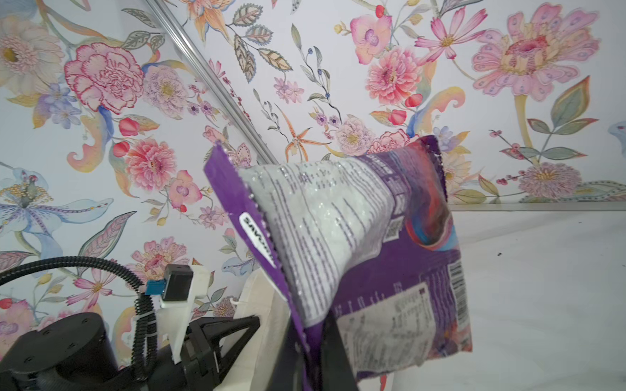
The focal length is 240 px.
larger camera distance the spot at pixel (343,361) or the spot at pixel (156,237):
The spot at pixel (156,237)
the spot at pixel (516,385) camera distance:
14.0 inches
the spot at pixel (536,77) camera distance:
15.9 inches
